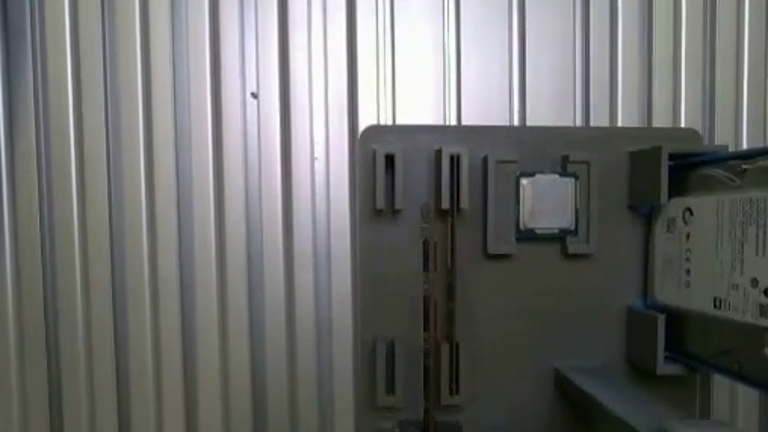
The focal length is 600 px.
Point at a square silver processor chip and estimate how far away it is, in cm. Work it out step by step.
Location: (546, 195)
Endpoints: (548, 174), (548, 233)
Apparent size = 233 − 174 = 59 px
Actual size ≈ 3.3 cm
Distance = focal length × actual size ÷ apparent size = 600 × 3.3 ÷ 59 = 33.6 cm
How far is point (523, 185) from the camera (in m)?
0.336
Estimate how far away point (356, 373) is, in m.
0.356
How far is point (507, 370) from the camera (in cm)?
35.3
